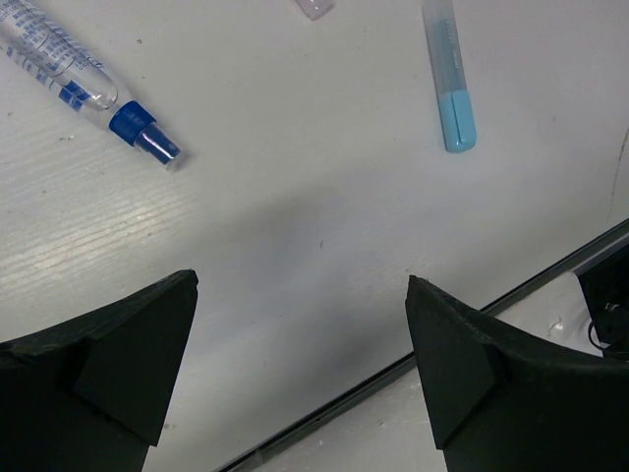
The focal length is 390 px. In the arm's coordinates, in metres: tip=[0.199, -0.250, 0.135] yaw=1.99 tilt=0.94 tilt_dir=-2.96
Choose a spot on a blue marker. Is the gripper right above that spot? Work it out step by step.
Blue marker: at (453, 95)
Where the gripper would land: (251, 265)
Error right in the image ≈ 0.152 m
Error up in the image ≈ 0.132 m
Image right, in the arm's axes = (cos(yaw), sin(yaw)) = (cos(1.99), sin(1.99)) = (-0.407, 0.913)
Image up, in the arm's axes = (-sin(yaw), cos(yaw)) = (-0.913, -0.407)
Move = error right × image right + error up × image up = 0.152 × (-0.407, 0.913) + 0.132 × (-0.913, -0.407) = (-0.182, 0.085) m
Target = tip + move = (0.199, -0.250) + (-0.182, 0.085) = (0.017, -0.165) m
Length of the move = √((-0.182)² + 0.085²) = 0.201 m
Lined up (within 0.02 m)? 0.201 ≥ 0.02, so no
